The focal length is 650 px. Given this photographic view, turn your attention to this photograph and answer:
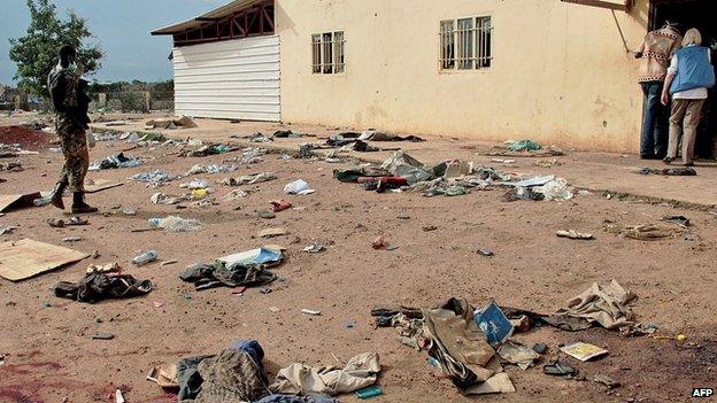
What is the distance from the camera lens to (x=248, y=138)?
13.2 m

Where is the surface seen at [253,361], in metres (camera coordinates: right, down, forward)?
(-0.52, 0.79, 3.24)

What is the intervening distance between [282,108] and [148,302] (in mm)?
13280

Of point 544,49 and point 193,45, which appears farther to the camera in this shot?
point 193,45

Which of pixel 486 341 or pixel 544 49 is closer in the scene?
pixel 486 341

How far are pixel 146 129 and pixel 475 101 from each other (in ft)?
28.0

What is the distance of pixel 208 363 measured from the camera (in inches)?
131

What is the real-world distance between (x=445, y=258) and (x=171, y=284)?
2040 millimetres

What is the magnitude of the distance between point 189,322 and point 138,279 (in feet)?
3.32

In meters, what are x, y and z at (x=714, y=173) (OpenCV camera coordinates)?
(3.97, -0.31, 7.30)

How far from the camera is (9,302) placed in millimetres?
4594

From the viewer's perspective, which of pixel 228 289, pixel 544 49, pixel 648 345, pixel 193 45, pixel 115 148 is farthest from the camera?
pixel 193 45

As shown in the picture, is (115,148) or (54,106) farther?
(115,148)

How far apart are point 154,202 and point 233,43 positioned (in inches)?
474

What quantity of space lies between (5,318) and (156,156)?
7.91 metres

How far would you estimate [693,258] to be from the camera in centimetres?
448

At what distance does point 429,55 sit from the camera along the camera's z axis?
12.9 m

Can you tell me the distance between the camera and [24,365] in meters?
3.61

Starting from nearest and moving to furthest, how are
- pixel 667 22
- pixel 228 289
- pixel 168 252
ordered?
pixel 228 289 < pixel 168 252 < pixel 667 22

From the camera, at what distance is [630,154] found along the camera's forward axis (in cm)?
956

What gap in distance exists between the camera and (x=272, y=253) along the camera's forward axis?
523cm

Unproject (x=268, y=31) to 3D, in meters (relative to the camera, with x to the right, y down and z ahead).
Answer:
(-2.42, -4.57, 17.58)

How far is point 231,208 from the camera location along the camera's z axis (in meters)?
7.23
